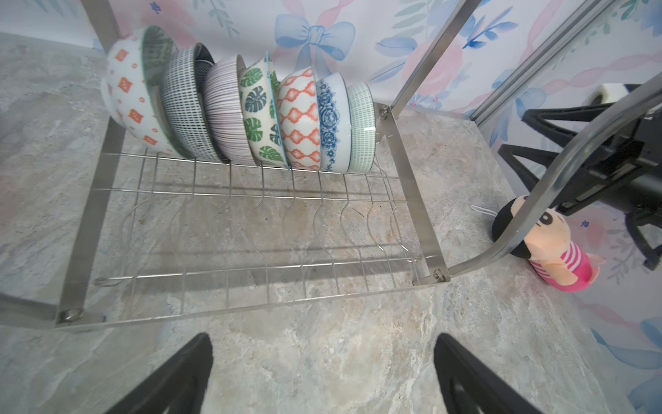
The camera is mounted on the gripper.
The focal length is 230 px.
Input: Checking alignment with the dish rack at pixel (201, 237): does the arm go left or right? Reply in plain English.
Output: That's left.
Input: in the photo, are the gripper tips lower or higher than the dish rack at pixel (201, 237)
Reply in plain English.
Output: The gripper tips are lower in the photo.
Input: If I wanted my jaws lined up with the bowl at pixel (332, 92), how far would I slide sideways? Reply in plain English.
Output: Should be 1.1 cm to the right.
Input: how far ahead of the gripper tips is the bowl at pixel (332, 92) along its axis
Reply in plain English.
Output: Looks like 22.6 cm.
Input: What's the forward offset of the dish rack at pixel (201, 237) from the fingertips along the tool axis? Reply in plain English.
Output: 17.5 cm more.
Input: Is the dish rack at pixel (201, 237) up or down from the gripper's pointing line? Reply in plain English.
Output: You'd move down.
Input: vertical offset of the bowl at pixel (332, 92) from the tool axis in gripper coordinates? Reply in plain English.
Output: Shift 8.3 cm up.
